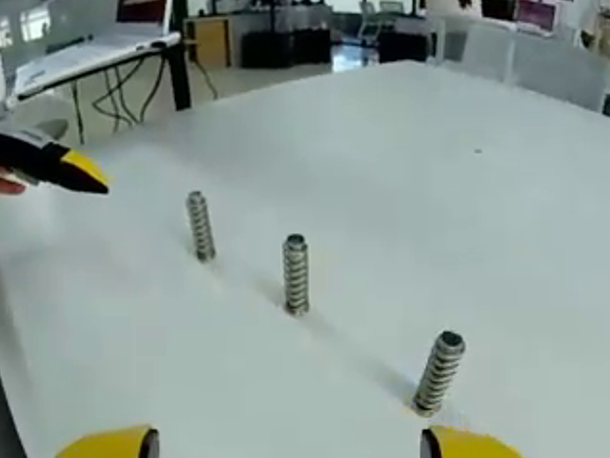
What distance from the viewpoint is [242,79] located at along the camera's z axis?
14.660ft

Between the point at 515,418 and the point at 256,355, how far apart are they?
0.163m

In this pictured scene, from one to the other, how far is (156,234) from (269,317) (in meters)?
0.157

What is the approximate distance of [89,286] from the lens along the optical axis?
29.9cm

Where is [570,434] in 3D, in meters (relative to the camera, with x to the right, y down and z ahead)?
(0.159, 0.115, 0.178)

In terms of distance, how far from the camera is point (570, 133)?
657mm

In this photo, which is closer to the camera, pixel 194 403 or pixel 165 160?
pixel 194 403

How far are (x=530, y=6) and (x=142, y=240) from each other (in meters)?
3.709

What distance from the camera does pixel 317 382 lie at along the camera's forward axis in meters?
0.226

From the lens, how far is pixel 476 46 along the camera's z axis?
1052 millimetres

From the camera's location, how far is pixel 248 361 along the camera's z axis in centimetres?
23.9

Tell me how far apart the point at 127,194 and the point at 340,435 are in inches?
14.37

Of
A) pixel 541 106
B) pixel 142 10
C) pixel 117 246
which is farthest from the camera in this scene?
pixel 541 106

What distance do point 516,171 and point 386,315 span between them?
13.20 inches

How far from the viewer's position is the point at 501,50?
1.005 m

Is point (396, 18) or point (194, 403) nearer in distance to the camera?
point (194, 403)

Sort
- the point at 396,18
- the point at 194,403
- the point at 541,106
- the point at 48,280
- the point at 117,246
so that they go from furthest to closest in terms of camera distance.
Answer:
the point at 396,18, the point at 541,106, the point at 117,246, the point at 48,280, the point at 194,403

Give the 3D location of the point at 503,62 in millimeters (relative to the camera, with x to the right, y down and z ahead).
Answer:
(577, -486, 1009)

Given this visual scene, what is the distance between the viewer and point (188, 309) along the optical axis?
279 millimetres

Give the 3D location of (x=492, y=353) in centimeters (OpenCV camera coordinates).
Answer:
(12.3, 7.9, 23.7)

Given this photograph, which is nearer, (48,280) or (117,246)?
(48,280)

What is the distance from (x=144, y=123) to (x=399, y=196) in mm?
490

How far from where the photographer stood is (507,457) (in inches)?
3.09
